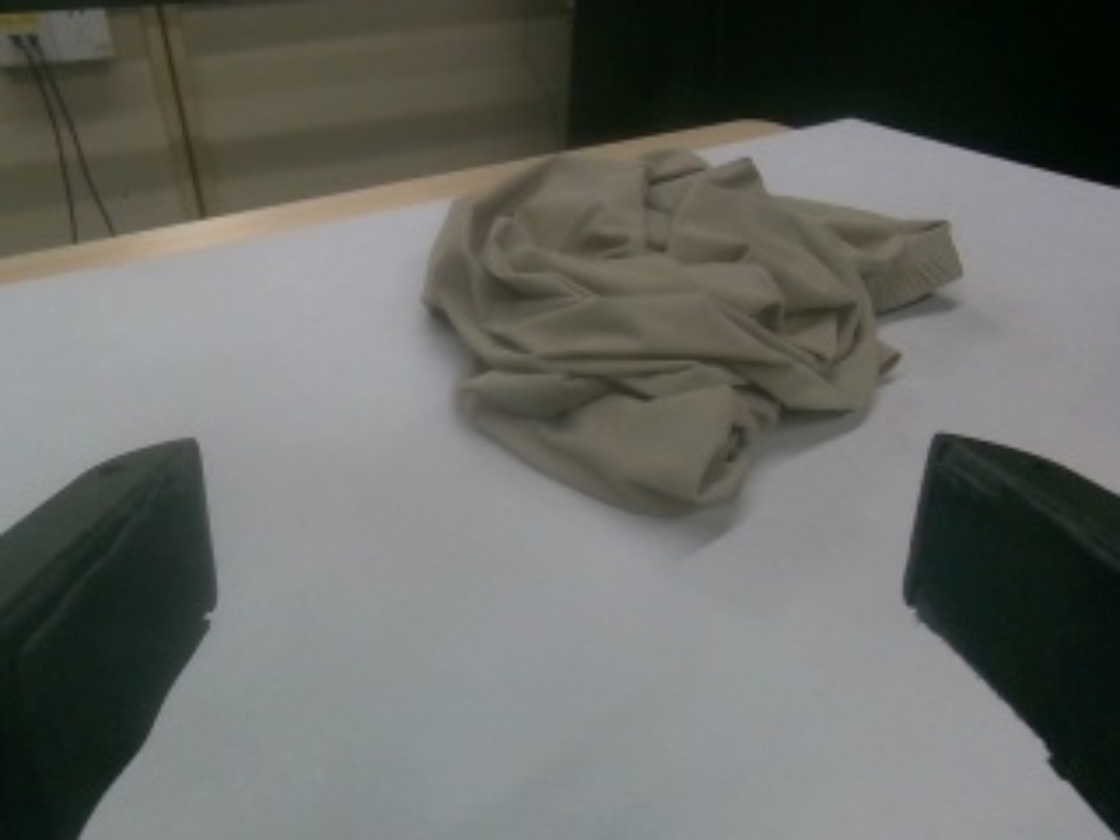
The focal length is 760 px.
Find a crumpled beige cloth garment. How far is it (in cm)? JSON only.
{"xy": [677, 323], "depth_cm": 26.0}
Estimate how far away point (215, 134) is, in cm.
146.9
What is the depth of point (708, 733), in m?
0.19
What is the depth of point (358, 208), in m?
0.53
